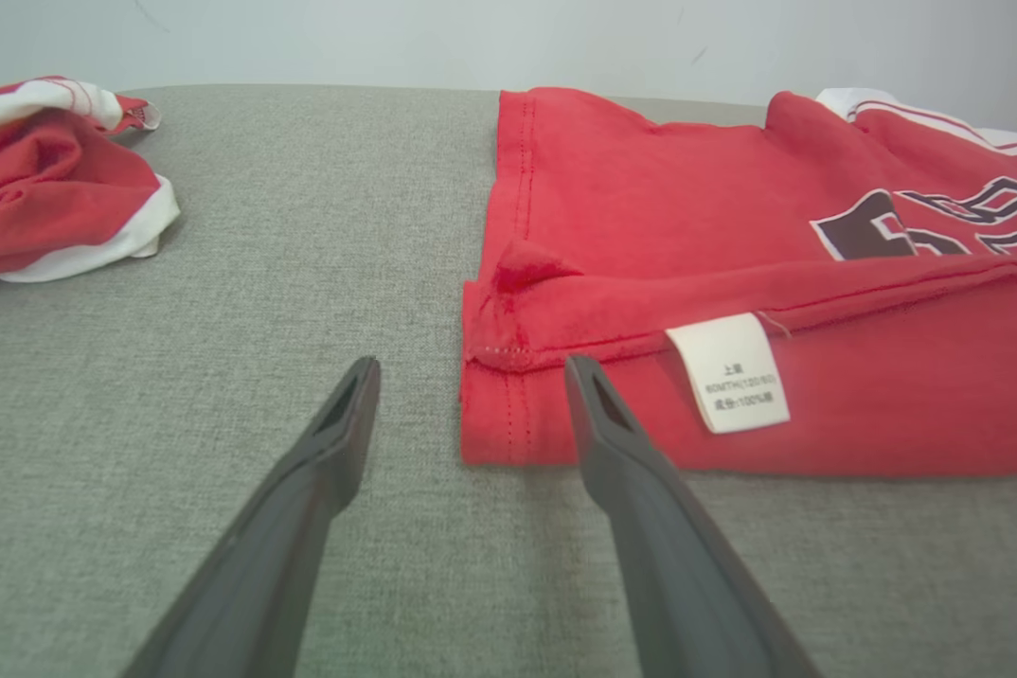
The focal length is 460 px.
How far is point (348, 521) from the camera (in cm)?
12.0
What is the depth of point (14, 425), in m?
0.14
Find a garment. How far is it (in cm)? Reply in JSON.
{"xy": [6, 196], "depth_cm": 14.8}
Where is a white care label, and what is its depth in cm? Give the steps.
Position in the image: (725, 352)
Edge pixels: (712, 320), (746, 429)
Size in the image = sqrt((746 - 712)**2 + (429 - 320)**2) = 114 px
Real size ~ 3.3 cm
Distance from the camera = focal length * real size / size in the image = 460 * 3.3 / 114 = 13.3 cm
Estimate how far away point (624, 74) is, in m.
0.50
